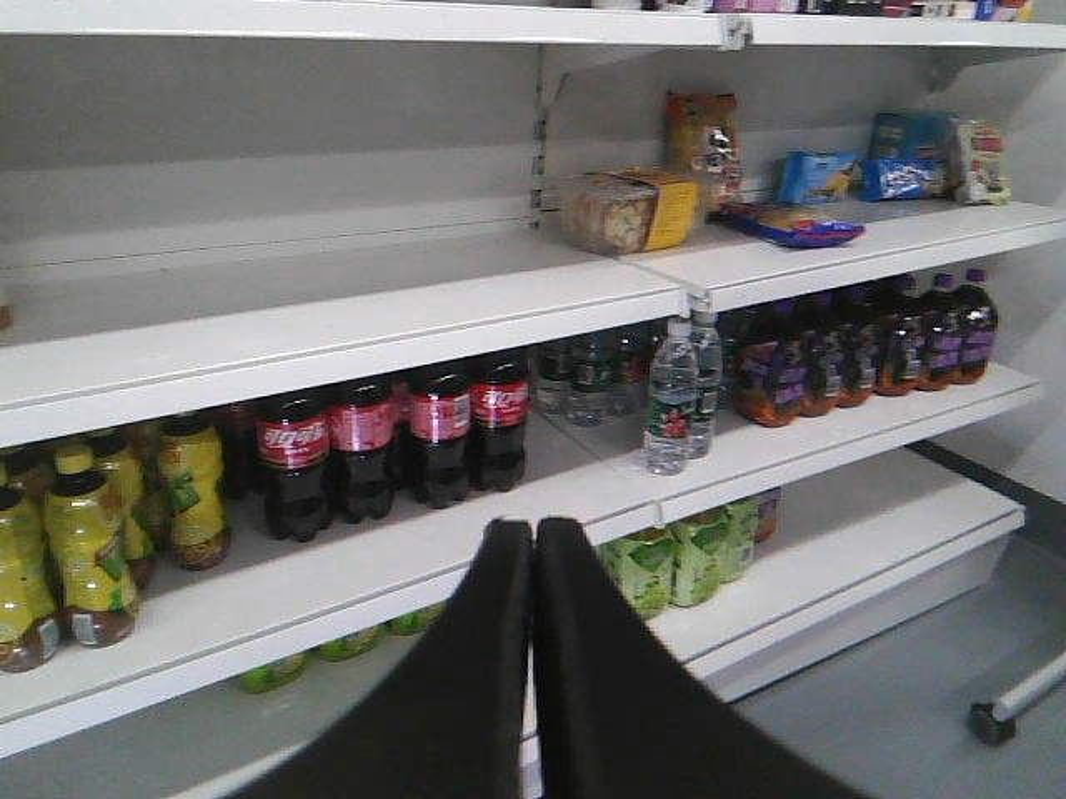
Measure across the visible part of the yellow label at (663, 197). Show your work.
Physical size ≈ 10.4 cm
Opposite edges: (655, 170), (678, 243)
Size in pixels = √((678 - 655)² + (243 - 170)²) = 77 px
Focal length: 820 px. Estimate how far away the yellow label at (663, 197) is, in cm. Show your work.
Depth = focal length · physical size / size in pixels = 820 · 10.4 / 77 = 110.8 cm
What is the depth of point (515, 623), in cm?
8.7
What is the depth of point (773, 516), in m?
1.427
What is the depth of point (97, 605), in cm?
78.9
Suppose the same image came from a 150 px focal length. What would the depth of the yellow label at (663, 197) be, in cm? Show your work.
Depth = focal length · physical size / size in pixels = 150 · 10.4 / 77 = 20.3 cm
